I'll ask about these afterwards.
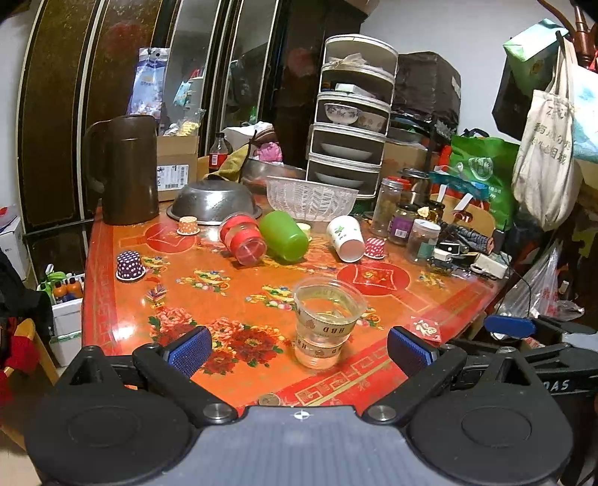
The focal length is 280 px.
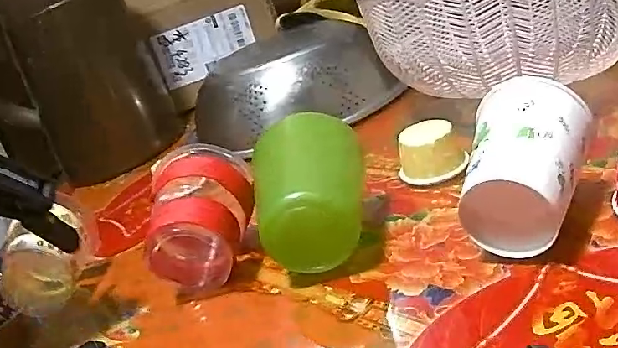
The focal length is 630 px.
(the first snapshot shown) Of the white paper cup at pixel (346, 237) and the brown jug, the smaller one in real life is the white paper cup.
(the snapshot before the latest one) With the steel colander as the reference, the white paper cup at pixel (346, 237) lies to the right in the picture.
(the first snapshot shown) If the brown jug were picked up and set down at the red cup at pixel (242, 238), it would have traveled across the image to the right.
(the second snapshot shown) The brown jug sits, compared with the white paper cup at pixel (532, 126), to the left in the photo.
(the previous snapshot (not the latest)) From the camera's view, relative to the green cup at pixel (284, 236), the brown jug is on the left.
